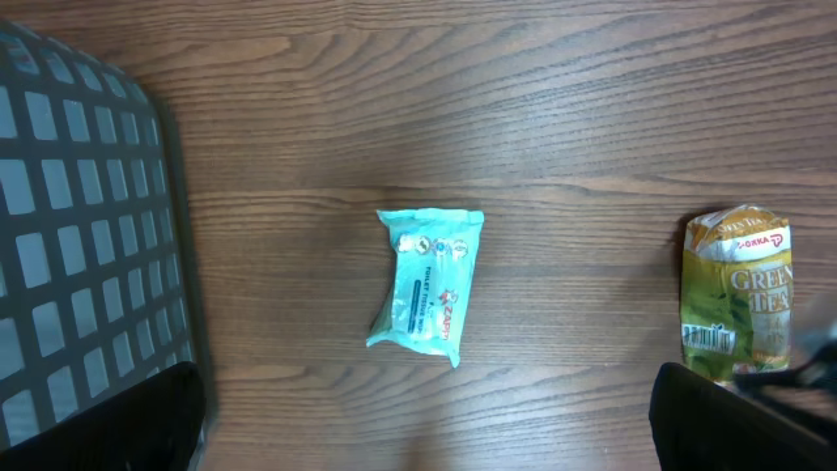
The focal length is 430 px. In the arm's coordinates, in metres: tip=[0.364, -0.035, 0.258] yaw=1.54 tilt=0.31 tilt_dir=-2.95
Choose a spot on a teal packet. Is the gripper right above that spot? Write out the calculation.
Teal packet: at (434, 234)
Spot straight below the gripper: (442, 229)
Offset right in the picture ≈ -0.007 m
Offset up in the picture ≈ -0.004 m
Picture right, in the arm's axes = (cos(yaw), sin(yaw)) = (cos(1.54), sin(1.54)) = (0.031, 1.000)
Picture up, in the arm's axes = (-sin(yaw), cos(yaw)) = (-1.000, 0.031)
Move = offset right × picture right + offset up × picture up = -0.007 × (0.031, 1.000) + (-0.004) × (-1.000, 0.031) = (0.004, -0.007) m
Target = tip + move = (0.364, -0.035) + (0.004, -0.007) = (0.368, -0.042) m
Length of the move = √(0.004² + (-0.007)²) = 0.008 m
Lined up (within 0.02 m)? 0.008 < 0.02, so yes
